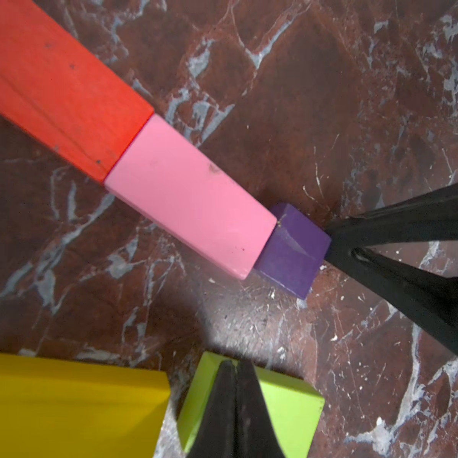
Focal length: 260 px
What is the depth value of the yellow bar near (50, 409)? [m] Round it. 0.08 metres
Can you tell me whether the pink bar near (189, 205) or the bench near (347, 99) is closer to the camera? The pink bar
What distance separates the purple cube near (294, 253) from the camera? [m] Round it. 0.11 metres
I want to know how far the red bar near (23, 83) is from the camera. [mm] 72 millimetres
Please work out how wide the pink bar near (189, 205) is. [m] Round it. 0.03 metres
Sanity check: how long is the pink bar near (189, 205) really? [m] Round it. 0.06 metres
